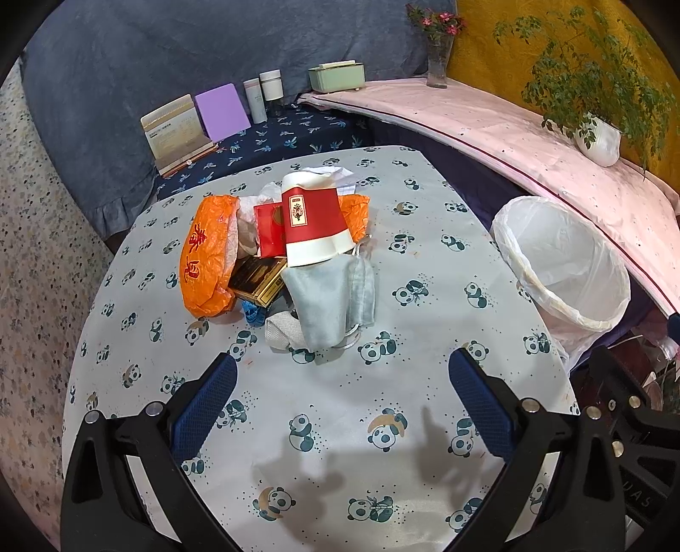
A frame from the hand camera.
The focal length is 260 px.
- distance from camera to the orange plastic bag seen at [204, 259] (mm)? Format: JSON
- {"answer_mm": 245}
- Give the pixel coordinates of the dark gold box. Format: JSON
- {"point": [257, 280]}
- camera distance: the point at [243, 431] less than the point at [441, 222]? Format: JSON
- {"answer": true}
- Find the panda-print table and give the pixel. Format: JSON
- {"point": [383, 459]}
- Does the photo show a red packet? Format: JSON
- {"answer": true}
